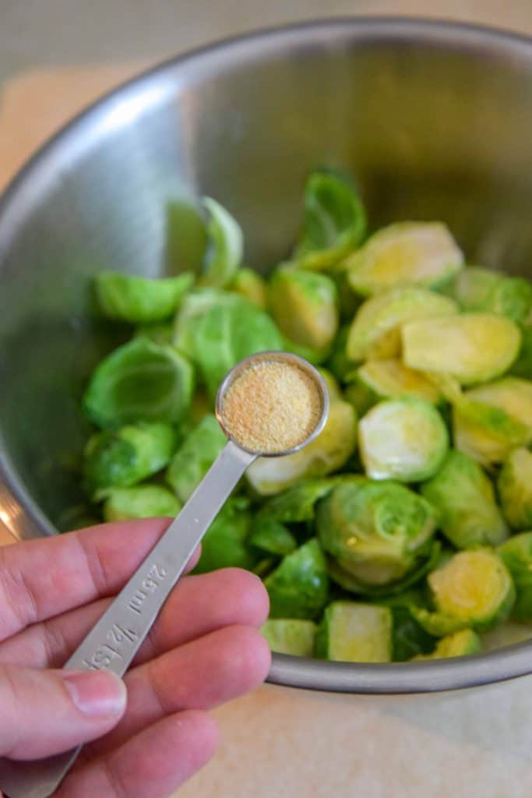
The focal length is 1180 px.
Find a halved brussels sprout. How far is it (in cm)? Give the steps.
Position in the image: (375, 529)
Edges: (316, 514), (428, 540)
Size in pixels = √((428 - 316)² + (540 - 514)²) = 115 px
Real size ≈ 3.0 cm
Depth = focal length · real size / size in pixels = 1180 · 3.0 / 115 = 30.8 cm
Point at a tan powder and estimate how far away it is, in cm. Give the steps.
Position in the image: (271, 407)
Edges: (225, 425), (318, 389)
Size in pixels = √((318 - 225)² + (425 - 389)²) = 100 px
Real size ≈ 2.4 cm
Depth = focal length · real size / size in pixels = 1180 · 2.4 / 100 = 28.3 cm
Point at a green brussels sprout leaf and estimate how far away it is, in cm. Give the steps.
Position in the image: (139, 386)
Edges: (83, 400), (192, 372)
Size in pixels = √((192 - 83)² + (400 - 372)²) = 113 px
Real size ≈ 3.4 cm
Depth = focal length · real size / size in pixels = 1180 · 3.4 / 113 = 35.5 cm
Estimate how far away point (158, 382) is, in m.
0.355
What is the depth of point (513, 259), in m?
0.380
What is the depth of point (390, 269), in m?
0.367
